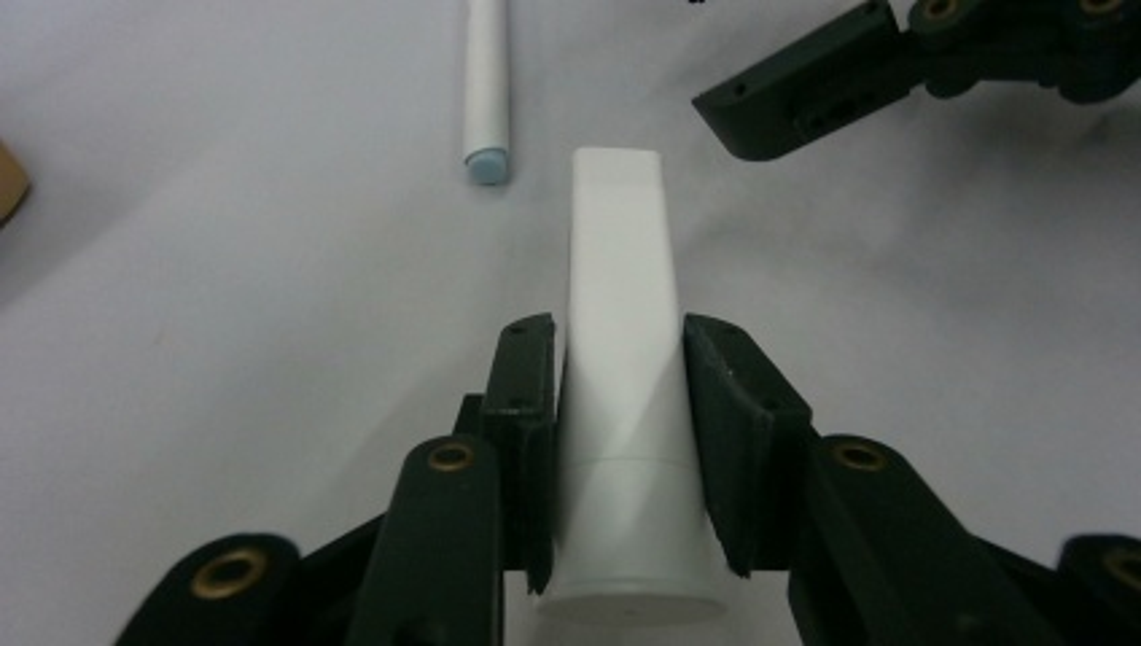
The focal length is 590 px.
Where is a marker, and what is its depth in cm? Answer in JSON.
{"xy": [488, 90], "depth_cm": 16.6}
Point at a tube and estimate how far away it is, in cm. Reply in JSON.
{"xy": [620, 391], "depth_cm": 8.0}
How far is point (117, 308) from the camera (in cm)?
14.3
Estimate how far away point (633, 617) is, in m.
0.077
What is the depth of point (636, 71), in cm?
18.8
